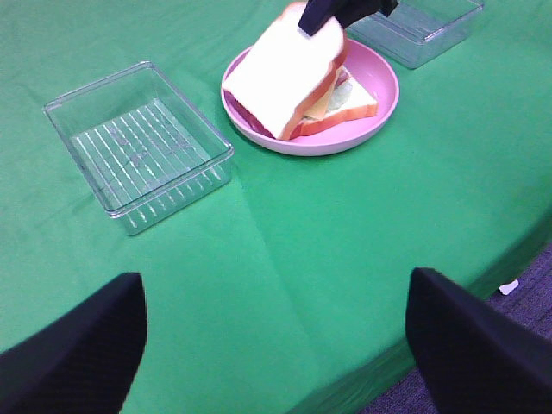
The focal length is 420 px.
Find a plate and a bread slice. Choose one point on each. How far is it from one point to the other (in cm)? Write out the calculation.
Plate: pixel (368, 68), depth ≈ 54.4 cm
Bread slice: pixel (288, 69), depth ≈ 46.6 cm
Difference across the image ≈ 10.7 cm
Depth difference = 54.4 - 46.6 = 7.8 cm
Distance = √(difference across the image² + depth difference²) = √(10.7² + 7.8²) = 13.2 cm
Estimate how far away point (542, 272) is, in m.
1.10
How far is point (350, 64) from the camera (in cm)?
55.7
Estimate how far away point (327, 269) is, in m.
0.39
